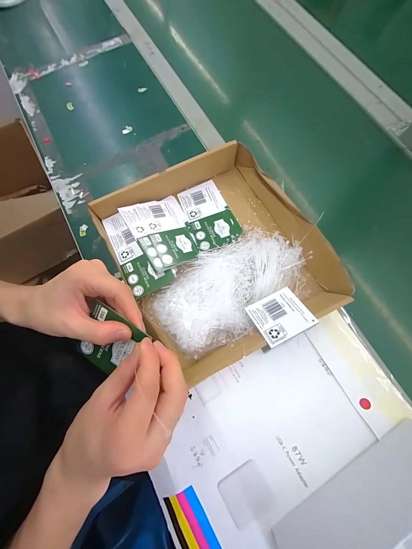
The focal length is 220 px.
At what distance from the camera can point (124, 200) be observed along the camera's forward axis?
0.36 metres

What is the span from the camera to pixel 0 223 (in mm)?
827

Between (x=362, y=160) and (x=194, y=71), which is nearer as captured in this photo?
(x=362, y=160)

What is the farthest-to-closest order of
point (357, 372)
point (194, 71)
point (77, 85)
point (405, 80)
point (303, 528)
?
point (194, 71) → point (405, 80) → point (77, 85) → point (357, 372) → point (303, 528)

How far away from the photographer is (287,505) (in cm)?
27.8

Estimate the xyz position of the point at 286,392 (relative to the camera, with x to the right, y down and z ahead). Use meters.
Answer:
(0.116, 0.171, 0.321)

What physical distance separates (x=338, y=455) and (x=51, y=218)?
2.958 feet

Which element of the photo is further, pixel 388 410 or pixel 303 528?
pixel 388 410

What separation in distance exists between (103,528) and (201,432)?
2.893 ft

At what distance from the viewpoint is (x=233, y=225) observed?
0.38m

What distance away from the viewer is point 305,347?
335mm

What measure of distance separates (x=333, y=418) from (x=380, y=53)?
115.0 cm

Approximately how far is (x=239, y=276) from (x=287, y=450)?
9.64 inches

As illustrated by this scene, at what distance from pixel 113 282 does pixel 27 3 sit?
855mm

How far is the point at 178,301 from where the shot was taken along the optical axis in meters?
0.32

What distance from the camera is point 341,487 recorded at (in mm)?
269

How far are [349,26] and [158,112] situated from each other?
2.766ft

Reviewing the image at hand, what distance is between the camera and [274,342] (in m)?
0.27

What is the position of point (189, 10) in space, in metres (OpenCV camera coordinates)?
(-0.068, -1.057, 0.878)

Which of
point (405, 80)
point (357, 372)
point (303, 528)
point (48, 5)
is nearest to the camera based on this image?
point (303, 528)

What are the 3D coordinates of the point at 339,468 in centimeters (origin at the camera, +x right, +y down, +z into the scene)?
(17.1, 25.1, 28.7)

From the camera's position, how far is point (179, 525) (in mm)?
279

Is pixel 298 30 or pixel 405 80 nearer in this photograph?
pixel 298 30
